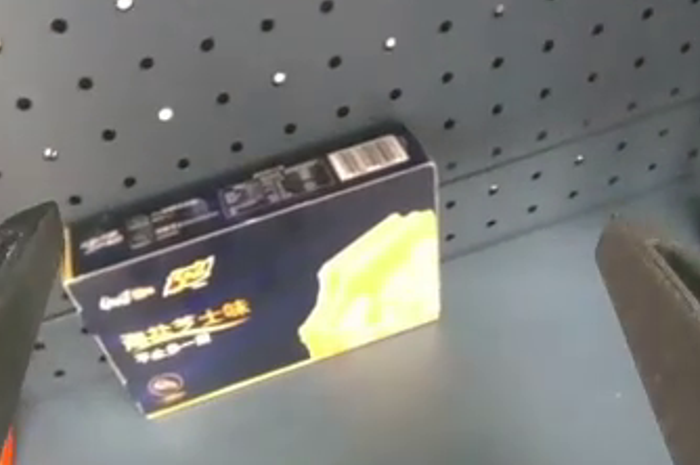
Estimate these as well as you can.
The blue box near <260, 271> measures 107mm across.
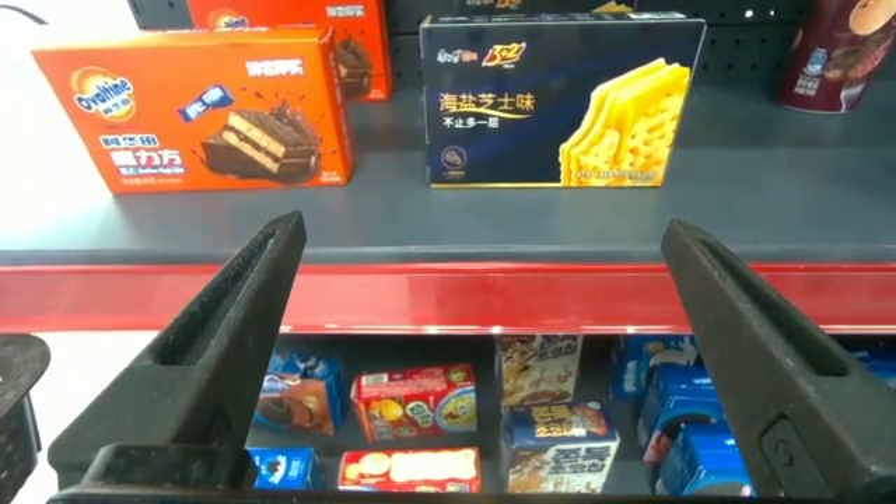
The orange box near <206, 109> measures 101mm across.
